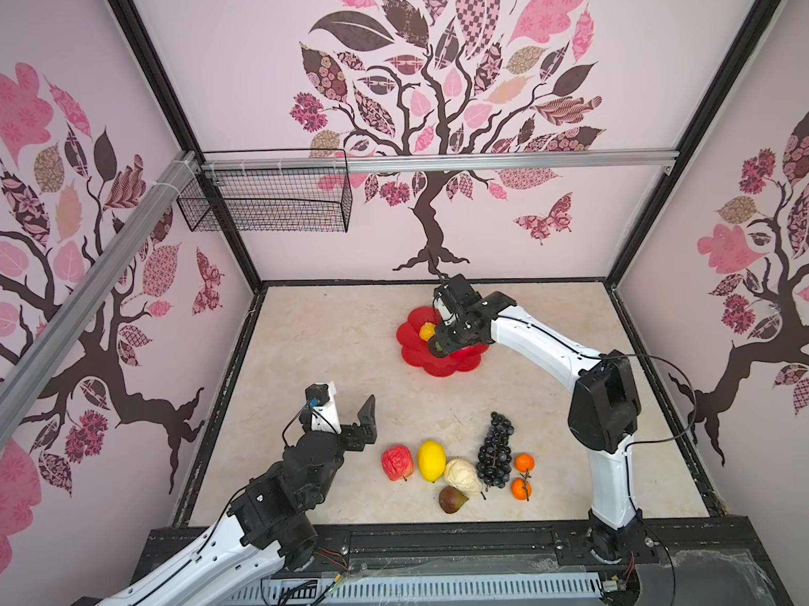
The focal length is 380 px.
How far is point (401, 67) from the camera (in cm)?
79.8
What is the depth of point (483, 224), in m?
1.13
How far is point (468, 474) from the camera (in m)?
0.80
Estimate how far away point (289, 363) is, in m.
1.05
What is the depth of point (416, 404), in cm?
97.0
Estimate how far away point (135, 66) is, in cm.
74.7
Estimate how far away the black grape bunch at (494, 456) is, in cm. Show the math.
Endpoints: (493, 485), (496, 426)
True size ≈ 12.6 cm
Size in the image = √((496 - 493)² + (485 - 426)²) = 59 px
Depth = focal length · true size / size in the image = 380 · 12.6 / 59 = 81.2 cm
